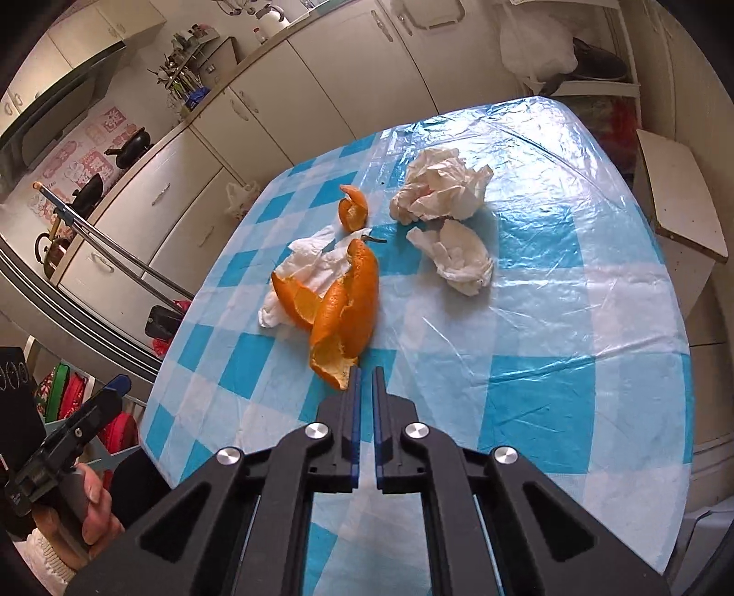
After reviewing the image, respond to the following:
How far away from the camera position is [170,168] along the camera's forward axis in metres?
1.010

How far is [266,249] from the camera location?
0.324 m

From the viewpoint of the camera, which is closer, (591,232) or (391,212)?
(591,232)

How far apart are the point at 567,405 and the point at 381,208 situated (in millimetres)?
223

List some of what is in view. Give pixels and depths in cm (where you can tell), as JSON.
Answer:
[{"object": "stool", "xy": [679, 202]}, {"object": "tissue", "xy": [312, 262], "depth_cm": 22.5}, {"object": "small curled peel", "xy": [353, 211], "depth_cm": 24.7}, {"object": "long peel", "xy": [349, 303], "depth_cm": 17.3}]

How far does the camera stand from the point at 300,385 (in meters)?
0.187

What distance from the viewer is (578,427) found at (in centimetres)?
9.3

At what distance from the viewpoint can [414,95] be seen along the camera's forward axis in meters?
0.812

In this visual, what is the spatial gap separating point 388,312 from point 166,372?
0.309 metres

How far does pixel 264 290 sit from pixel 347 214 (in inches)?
4.45

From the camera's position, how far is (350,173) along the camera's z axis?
1.083 ft

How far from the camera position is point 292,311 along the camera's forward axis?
197mm

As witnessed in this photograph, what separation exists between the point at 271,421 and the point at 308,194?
292 millimetres

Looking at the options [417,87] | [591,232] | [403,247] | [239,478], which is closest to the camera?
[239,478]

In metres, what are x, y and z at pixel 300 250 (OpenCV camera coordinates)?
(-0.057, -0.048, 0.233)

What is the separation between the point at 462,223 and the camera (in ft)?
0.640

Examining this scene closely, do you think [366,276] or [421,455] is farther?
[366,276]

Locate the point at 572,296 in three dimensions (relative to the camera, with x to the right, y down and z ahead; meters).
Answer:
(0.114, -0.006, 0.127)
